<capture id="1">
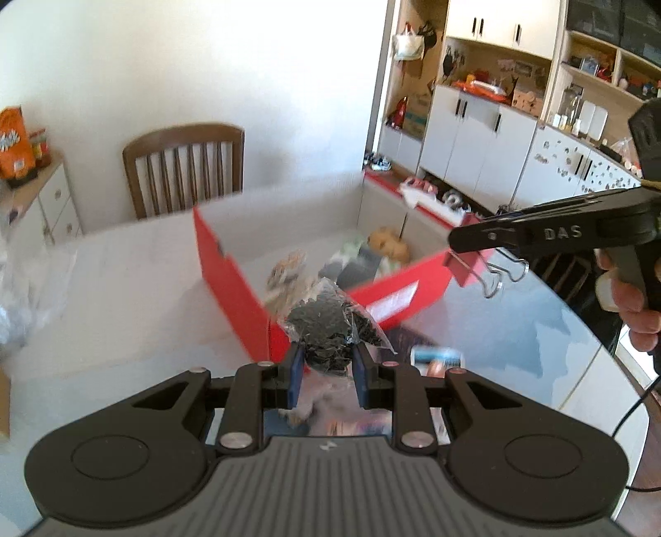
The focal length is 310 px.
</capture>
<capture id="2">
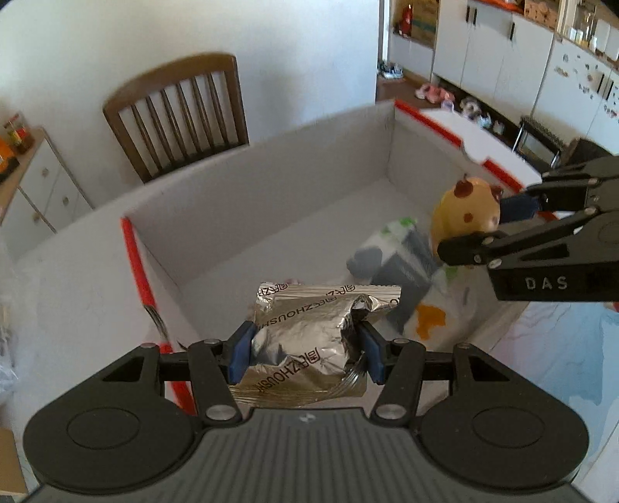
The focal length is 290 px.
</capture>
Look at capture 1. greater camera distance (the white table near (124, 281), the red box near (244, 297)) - The white table.
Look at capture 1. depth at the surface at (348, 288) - 36.2cm.
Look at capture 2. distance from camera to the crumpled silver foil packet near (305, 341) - 12.6cm.
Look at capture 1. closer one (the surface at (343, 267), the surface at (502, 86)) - The surface at (343, 267).
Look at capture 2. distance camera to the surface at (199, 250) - 25.8cm.
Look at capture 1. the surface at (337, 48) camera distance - 98.0cm.
